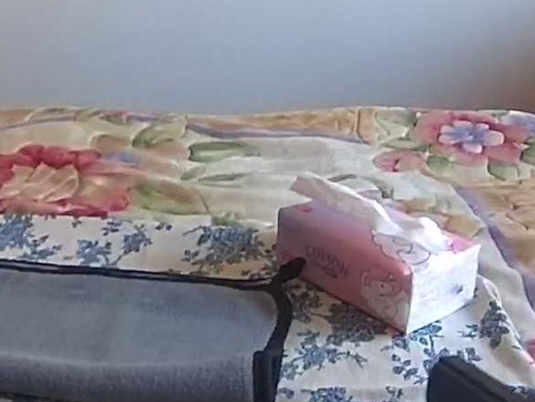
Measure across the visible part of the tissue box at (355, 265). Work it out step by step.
Physical size ≈ 17.6 cm
Endpoints: (277, 247), (473, 293)
Size in pixels = √((473 − 277)² + (293 − 247)²) = 201 px
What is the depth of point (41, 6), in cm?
178.5
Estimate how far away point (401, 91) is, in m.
1.776
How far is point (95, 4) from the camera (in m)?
1.772
